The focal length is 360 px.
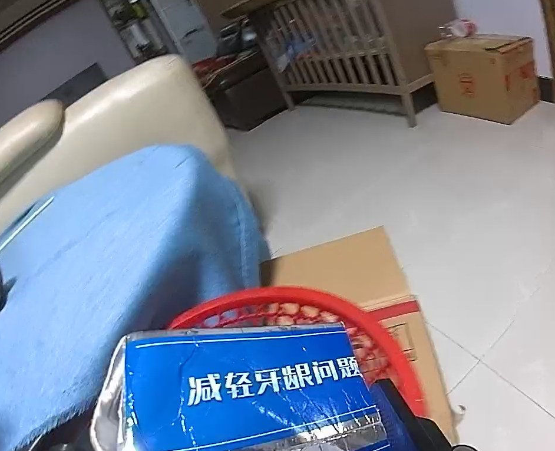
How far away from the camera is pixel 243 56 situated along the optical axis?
2813 millimetres

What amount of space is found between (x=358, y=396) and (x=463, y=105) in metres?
1.909

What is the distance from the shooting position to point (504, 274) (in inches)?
33.13

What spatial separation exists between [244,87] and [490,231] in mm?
2110

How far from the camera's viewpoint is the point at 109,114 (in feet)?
2.770

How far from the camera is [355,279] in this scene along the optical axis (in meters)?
0.427

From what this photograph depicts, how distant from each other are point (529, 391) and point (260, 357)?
777mm

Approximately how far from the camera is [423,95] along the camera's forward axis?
6.156 feet

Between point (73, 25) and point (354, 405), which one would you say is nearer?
point (354, 405)

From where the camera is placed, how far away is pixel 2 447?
0.167 meters

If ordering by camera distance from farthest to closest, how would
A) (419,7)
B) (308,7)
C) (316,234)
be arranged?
(308,7), (419,7), (316,234)

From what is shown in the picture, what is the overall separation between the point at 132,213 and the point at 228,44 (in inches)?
154.17

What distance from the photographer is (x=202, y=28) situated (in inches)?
163.27

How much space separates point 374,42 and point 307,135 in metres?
0.735

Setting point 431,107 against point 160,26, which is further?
point 160,26

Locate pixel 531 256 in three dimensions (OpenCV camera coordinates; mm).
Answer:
(719, 56, 846)

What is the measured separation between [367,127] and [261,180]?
0.665 meters

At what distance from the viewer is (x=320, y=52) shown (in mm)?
2031

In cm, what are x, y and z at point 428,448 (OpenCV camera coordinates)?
(3.8, 5.2, 7.0)

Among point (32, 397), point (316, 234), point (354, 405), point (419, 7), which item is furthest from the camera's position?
point (419, 7)

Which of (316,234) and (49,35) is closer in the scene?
(316,234)

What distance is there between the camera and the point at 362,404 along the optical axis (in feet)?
0.273

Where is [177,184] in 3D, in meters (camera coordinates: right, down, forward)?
(-0.116, -0.049, 0.412)
